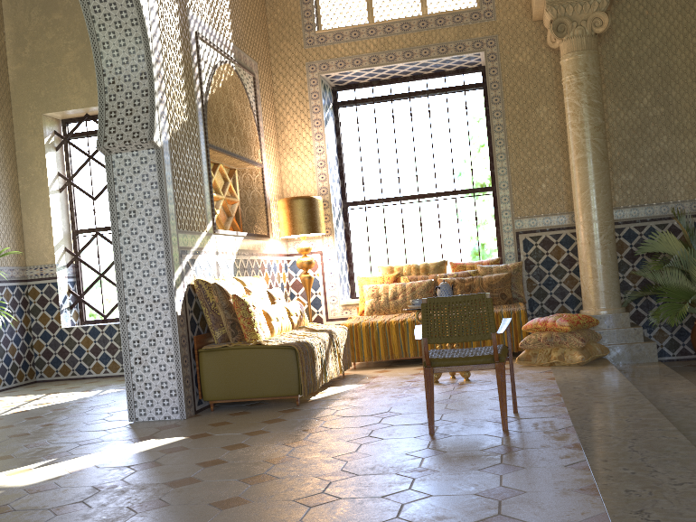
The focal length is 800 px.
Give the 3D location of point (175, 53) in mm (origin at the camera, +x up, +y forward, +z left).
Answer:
(2540, 9885, 2110)

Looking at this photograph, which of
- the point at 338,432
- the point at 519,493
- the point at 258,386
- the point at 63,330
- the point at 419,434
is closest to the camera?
the point at 519,493

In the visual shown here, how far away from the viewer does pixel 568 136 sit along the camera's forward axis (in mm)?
12414

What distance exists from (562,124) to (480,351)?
6858mm

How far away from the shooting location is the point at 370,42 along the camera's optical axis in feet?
45.0

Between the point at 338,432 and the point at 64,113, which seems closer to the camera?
the point at 338,432

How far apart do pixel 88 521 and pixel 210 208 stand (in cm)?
579

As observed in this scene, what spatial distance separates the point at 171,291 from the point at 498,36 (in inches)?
290

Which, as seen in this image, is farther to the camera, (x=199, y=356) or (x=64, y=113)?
(x=64, y=113)

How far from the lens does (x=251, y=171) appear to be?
12768mm

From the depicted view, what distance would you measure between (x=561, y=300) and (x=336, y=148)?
16.0ft

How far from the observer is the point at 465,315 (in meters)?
7.02

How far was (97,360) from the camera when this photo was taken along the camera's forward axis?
48.3 ft

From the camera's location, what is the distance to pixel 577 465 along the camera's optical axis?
218 inches

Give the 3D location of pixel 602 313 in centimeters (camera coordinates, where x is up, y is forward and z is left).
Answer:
(-80, 1202, -383)

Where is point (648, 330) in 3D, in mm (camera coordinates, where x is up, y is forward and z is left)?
(-1113, 12816, -4833)

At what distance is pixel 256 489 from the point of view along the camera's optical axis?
570cm

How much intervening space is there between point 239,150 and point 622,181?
6.11m

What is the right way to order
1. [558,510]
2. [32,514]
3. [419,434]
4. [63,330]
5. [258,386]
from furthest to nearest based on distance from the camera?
[63,330]
[258,386]
[419,434]
[32,514]
[558,510]

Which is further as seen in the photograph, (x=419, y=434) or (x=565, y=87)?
(x=565, y=87)

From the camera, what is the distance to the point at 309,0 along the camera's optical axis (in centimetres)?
1393

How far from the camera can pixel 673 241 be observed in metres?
11.6

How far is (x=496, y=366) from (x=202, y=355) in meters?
3.83
